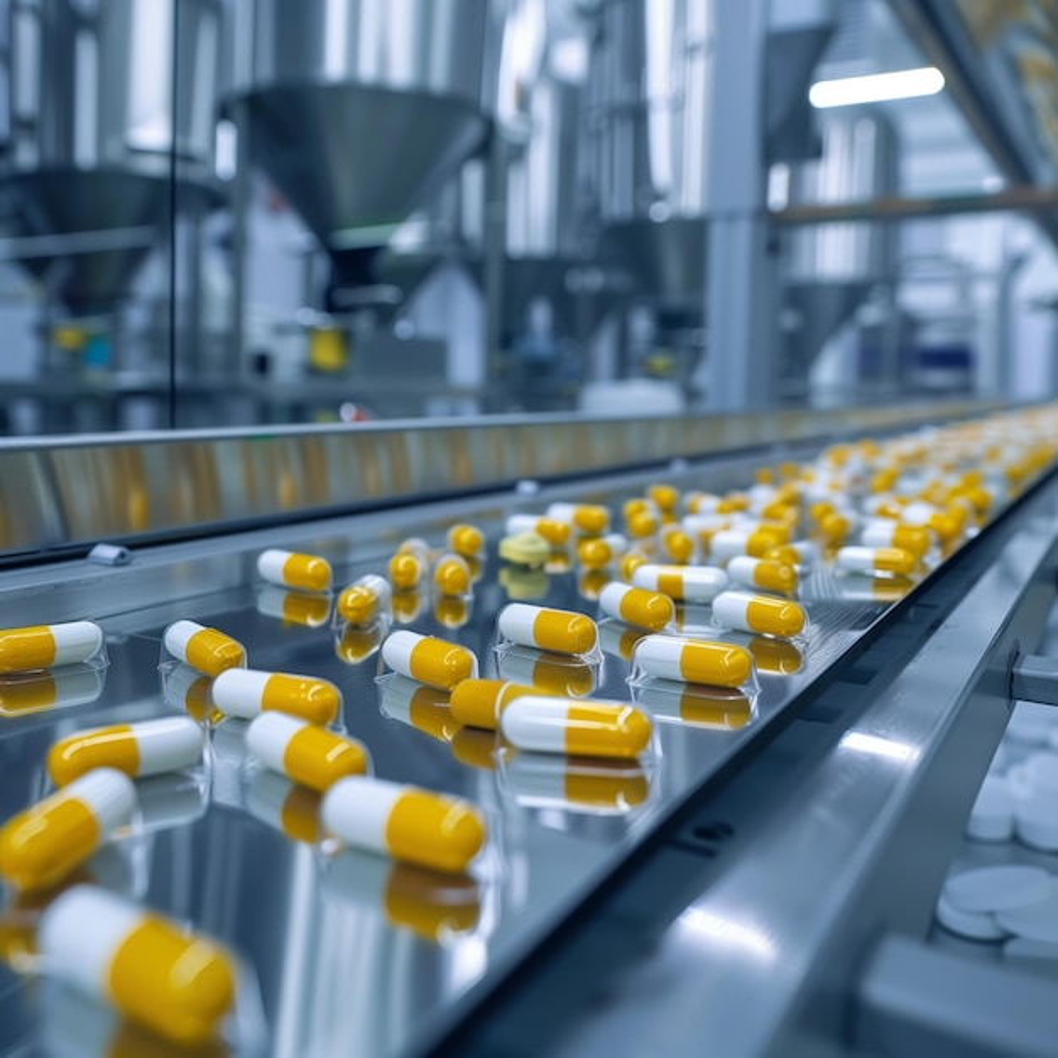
The capsule near (x=139, y=964) — depth? A rough figure will do.
Answer:
Looks like 145 mm.
How long is the capsule near (x=139, y=964), measured along its longest visible side? A rough figure will do.
Answer:
Probably 19 mm.
